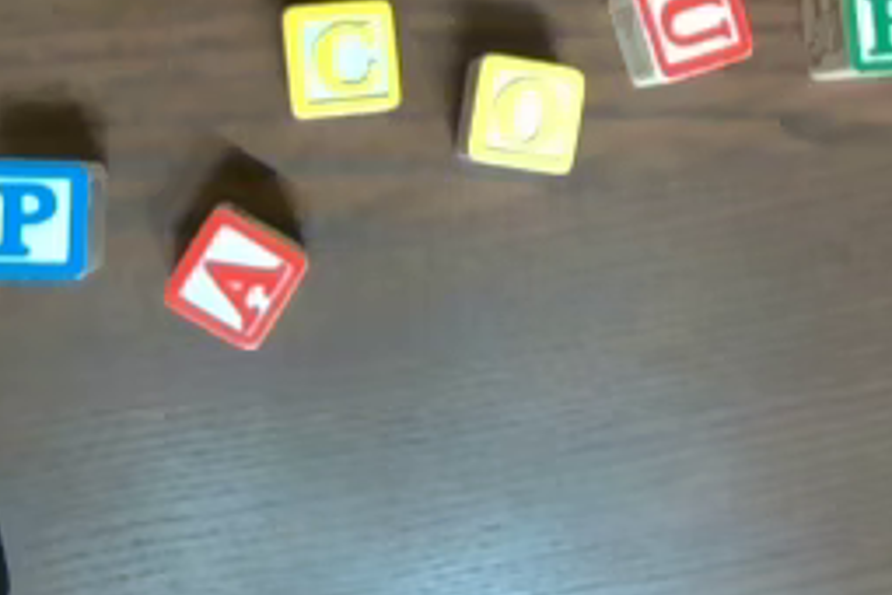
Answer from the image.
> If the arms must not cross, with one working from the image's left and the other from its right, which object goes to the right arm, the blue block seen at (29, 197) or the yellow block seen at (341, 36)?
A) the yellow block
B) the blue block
A
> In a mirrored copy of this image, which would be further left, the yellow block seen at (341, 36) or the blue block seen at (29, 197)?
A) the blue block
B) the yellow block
B
